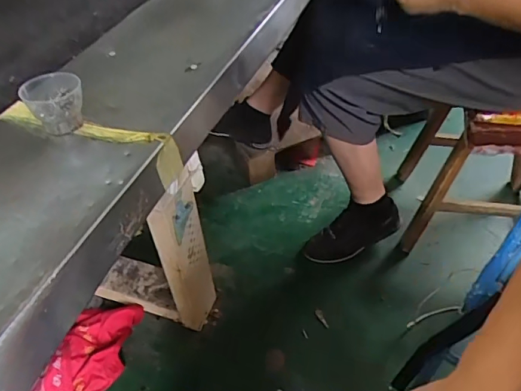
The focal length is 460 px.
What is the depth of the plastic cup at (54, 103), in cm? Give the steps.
Edge pixels: (17, 94), (82, 94)
Physical size ≈ 7.4 cm
Size in the image = 82 − 17 = 65 px
Depth = focal length × physical size ÷ size in the image = 460 × 7.4 ÷ 65 = 52.4 cm
